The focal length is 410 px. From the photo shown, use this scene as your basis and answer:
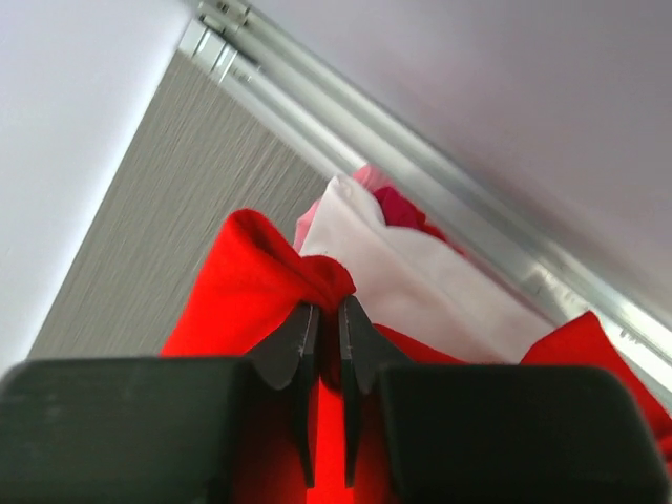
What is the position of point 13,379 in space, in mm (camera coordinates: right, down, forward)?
(-27, 11, 34)

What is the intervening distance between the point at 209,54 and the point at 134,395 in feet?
1.33

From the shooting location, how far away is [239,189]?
0.36m

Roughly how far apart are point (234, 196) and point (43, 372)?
0.34 metres

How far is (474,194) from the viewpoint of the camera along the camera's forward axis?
31.4 cm

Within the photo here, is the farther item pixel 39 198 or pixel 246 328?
pixel 39 198

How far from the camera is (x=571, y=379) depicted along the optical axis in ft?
0.11

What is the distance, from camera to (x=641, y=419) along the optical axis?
0.03 meters

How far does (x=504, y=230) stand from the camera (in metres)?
0.31

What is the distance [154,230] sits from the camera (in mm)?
412

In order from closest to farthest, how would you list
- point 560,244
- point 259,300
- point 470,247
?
point 259,300 < point 560,244 < point 470,247

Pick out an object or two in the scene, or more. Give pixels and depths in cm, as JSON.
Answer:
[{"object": "white shirt", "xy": [410, 273], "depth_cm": 23.2}]

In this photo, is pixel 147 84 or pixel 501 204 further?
pixel 147 84

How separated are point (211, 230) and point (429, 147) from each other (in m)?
0.21

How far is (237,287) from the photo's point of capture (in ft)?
0.49

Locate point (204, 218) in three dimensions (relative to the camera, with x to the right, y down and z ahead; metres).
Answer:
(-0.125, -0.030, 0.384)

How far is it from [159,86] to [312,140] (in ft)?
0.59

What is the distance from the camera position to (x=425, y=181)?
324 millimetres
